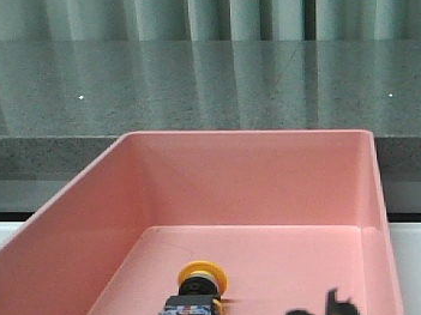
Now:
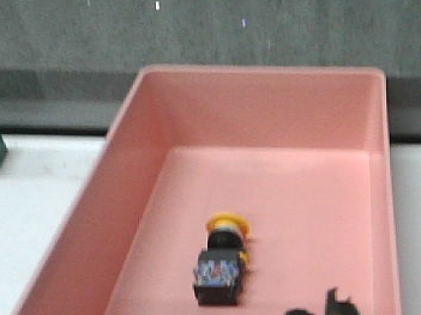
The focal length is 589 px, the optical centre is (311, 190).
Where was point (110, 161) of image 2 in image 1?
[78, 202]
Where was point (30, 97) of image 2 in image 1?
[6, 171]
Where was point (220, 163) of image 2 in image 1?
[200, 235]
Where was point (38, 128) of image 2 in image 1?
[11, 210]
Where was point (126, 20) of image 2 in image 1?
[115, 107]
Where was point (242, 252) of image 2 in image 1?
[217, 300]
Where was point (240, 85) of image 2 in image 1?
[224, 148]
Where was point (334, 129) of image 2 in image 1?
[322, 198]
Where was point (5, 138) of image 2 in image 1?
out of view
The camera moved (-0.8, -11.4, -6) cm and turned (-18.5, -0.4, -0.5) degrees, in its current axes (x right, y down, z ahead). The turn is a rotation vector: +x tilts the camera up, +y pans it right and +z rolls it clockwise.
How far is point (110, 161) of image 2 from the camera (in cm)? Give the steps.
Same point in image 1: (78, 202)
Lens distortion: small
Corrected for the turn = (78, 202) rotated by (18.5, 0.4, 0.5) degrees = (73, 4)
Disparity in y = 4 - 161 = -157 px
Pixels from centre = 4 - 190 = -186 px
Depth = (focal length * move down - pixels from centre * move ahead) / disparity = (589 * (-11.4) - (-186) * (-6)) / (-157) = (-6714.6 - 1116) / (-157) = -7830.6 / (-157) = 49.9 cm
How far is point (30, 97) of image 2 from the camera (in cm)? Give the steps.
Same point in image 1: (6, 171)
Lens distortion: small
Corrected for the turn = (6, 171) rotated by (18.5, 0.4, 0.5) degrees = (-8, -31)
Disparity in y = -31 - 97 = -128 px
Pixels from centre = -31 - 190 = -221 px
Depth = (focal length * move down - pixels from centre * move ahead) / disparity = (589 * (-11.4) - (-221) * (-6)) / (-128) = (-6714.6 - 1326) / (-128) = -8040.6 / (-128) = 62.8 cm
